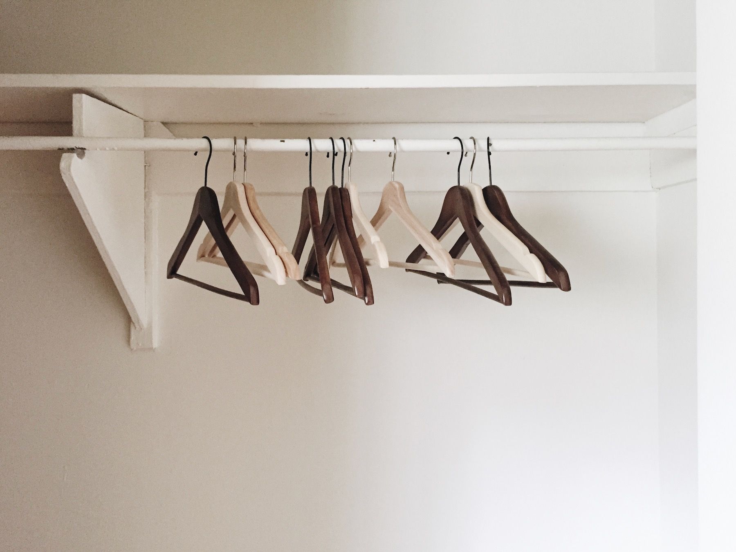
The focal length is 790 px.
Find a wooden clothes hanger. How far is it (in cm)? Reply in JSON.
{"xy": [468, 221], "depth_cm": 112.6}
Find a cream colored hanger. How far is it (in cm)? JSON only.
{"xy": [248, 222], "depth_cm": 112.6}
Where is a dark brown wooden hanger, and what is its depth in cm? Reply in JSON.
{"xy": [222, 241], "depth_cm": 110.6}
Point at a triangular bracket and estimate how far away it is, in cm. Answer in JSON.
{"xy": [115, 208], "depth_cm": 126.2}
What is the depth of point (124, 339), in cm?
142.4
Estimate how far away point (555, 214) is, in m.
1.437
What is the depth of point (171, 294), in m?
1.426
